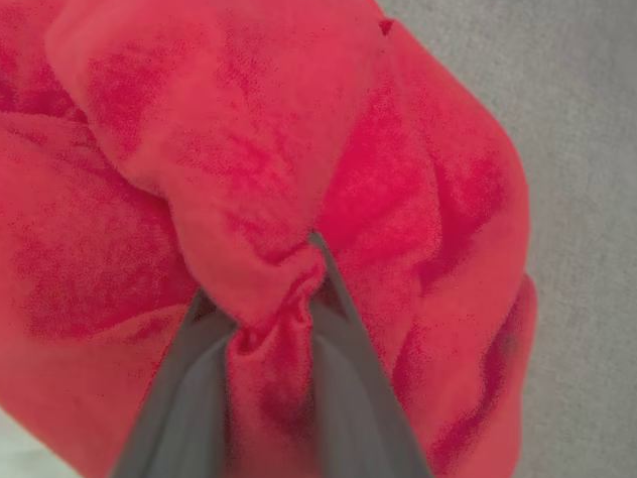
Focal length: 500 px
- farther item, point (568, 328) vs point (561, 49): point (561, 49)
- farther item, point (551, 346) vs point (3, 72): point (551, 346)
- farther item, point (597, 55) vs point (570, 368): point (597, 55)
